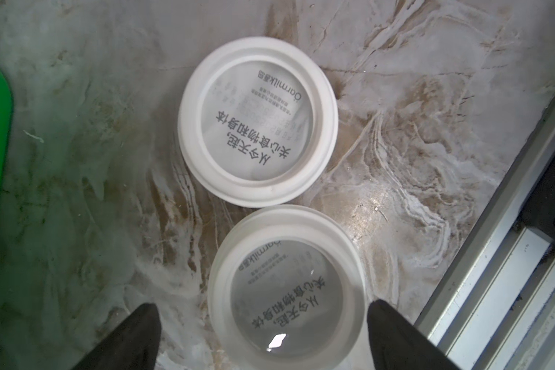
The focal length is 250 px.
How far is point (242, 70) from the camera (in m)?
0.105
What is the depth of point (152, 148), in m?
0.182
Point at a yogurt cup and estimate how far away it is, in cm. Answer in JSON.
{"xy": [258, 110], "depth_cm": 11.3}
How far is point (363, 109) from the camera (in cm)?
17.8
